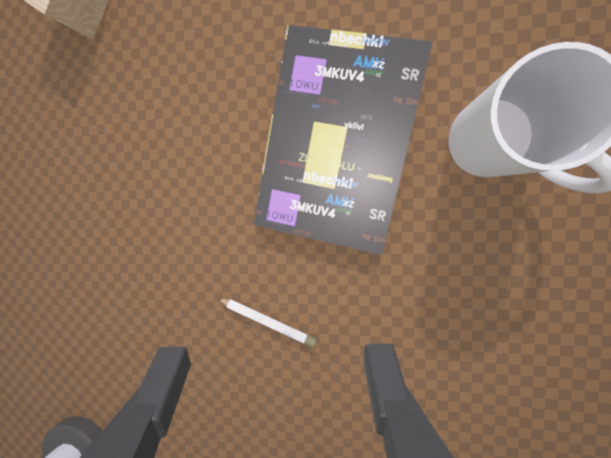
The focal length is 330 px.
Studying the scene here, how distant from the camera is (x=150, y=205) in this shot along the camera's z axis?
36.9cm

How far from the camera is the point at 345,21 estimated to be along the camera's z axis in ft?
1.00

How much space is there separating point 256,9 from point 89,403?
0.50 metres

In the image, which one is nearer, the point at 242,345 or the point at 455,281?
the point at 455,281

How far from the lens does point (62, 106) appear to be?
1.235 ft

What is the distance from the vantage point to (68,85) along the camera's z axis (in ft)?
1.22

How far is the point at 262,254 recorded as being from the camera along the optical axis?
348 mm

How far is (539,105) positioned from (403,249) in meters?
0.16

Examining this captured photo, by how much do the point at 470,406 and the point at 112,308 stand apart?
1.342ft

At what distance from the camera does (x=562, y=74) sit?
20.8 centimetres

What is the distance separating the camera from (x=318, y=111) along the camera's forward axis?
0.30 meters

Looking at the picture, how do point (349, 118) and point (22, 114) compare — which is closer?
point (349, 118)

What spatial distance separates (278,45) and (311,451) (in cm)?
42.9

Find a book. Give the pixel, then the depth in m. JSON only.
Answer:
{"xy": [340, 135], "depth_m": 0.301}

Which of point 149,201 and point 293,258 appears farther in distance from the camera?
point 149,201

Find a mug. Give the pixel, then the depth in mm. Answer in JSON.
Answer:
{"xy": [541, 119], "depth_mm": 261}

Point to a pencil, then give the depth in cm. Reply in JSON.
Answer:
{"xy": [270, 322], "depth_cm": 34.6}

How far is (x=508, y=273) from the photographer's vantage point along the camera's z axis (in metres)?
0.30

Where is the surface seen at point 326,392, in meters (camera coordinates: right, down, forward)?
(0.022, 0.176, 0.352)

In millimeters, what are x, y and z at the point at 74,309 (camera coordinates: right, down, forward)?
(-286, 100, 407)
